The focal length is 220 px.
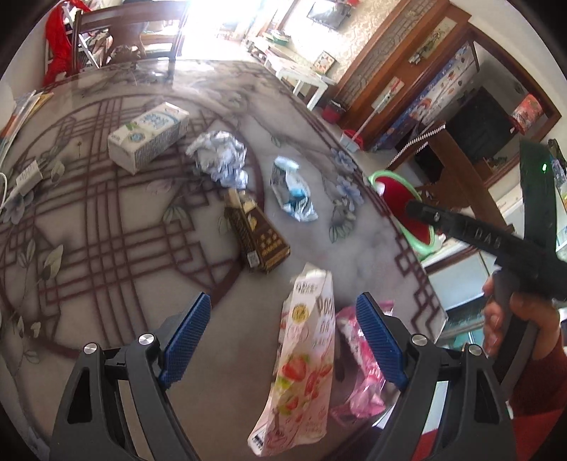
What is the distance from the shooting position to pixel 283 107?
430 millimetres

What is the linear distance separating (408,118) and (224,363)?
9.452 feet

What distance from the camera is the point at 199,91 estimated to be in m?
0.34

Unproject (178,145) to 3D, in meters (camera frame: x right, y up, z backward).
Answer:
(-0.146, 0.131, -0.259)

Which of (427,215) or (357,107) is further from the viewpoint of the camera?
(357,107)

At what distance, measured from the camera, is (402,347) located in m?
0.07

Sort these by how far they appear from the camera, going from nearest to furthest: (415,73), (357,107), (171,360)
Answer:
(171,360)
(415,73)
(357,107)

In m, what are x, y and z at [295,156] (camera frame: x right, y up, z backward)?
(0.020, 0.137, -0.347)

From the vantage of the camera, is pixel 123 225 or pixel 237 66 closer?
pixel 123 225

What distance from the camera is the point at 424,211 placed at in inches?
6.07

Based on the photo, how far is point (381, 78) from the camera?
1673 mm

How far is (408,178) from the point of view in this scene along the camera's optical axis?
8.311 feet

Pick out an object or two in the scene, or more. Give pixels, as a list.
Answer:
- strawberry Pocky box (305, 372)

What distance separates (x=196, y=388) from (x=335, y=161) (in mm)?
415

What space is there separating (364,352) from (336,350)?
32mm

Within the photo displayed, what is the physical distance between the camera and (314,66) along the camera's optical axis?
7.530 ft

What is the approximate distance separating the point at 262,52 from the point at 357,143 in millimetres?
2282

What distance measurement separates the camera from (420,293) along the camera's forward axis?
32.0cm
